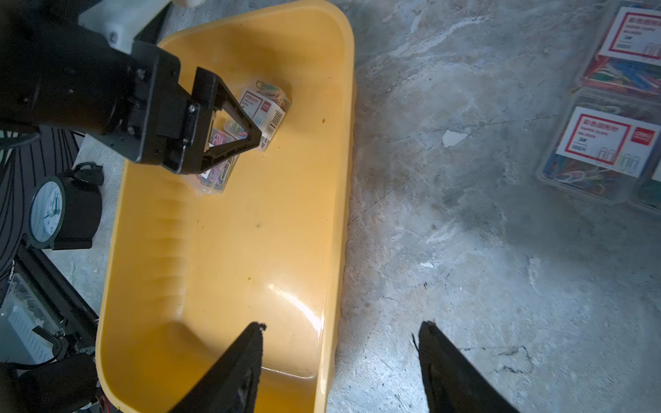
Find how much deeper the spot at x=391, y=331 is than the spot at x=345, y=146 in this image. 3.7 centimeters
For my depth test, please say which of the spot at x=286, y=251 and the spot at x=598, y=195 is the farther object. the spot at x=286, y=251
How do the spot at x=517, y=29 and the spot at x=610, y=90 compare, which is closer to the camera? the spot at x=610, y=90
What's the distance to the spot at x=473, y=31 from the camera position? 22.0 centimeters
How long would a straight line from the spot at x=598, y=195 to the spot at x=473, y=31 be? 16.7 centimeters
